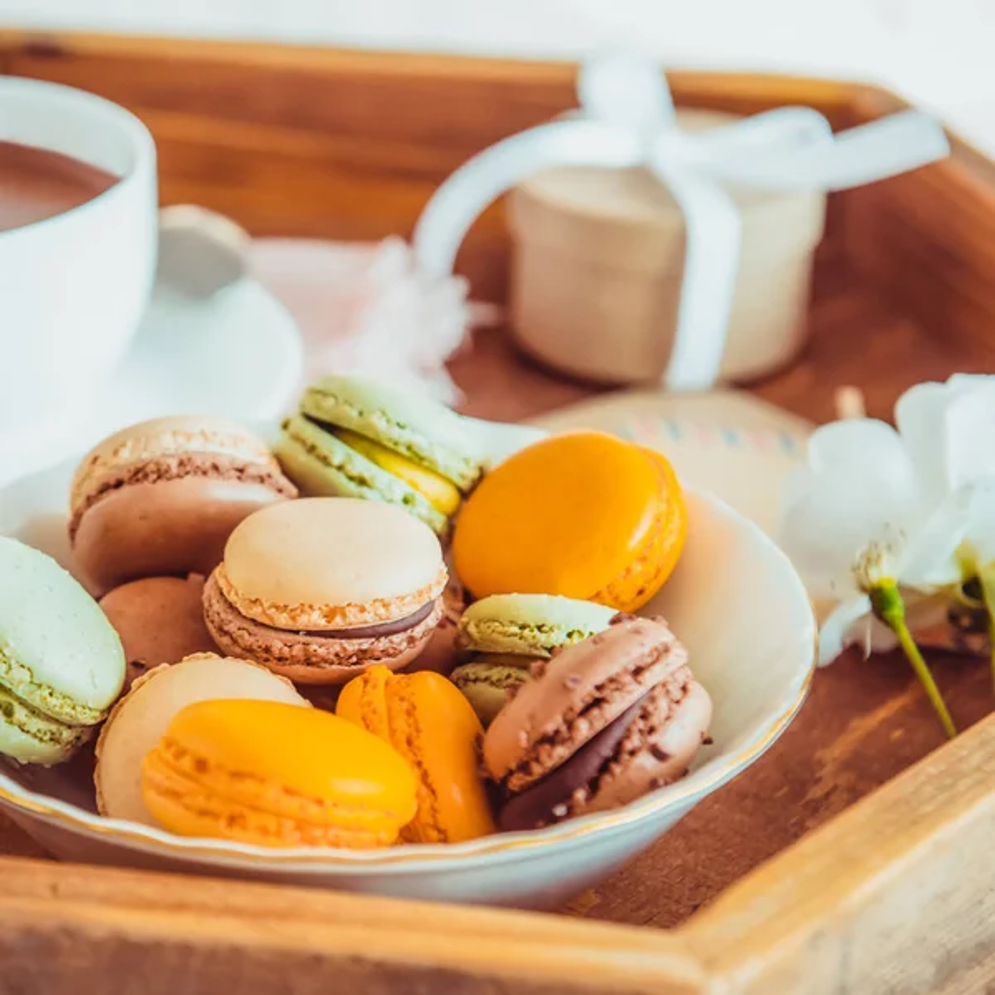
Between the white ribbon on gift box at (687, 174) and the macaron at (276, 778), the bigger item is the white ribbon on gift box.
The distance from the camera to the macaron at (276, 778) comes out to 0.337 meters.
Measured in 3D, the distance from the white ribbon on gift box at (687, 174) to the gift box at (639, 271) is 0.029 meters.
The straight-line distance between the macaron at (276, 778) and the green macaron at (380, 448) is 0.093 meters.
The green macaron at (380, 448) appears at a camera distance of 0.411 meters.
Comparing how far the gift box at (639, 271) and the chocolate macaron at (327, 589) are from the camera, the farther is the gift box.
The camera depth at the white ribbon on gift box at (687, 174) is 0.565 meters.
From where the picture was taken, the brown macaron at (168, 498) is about 0.397 meters away.
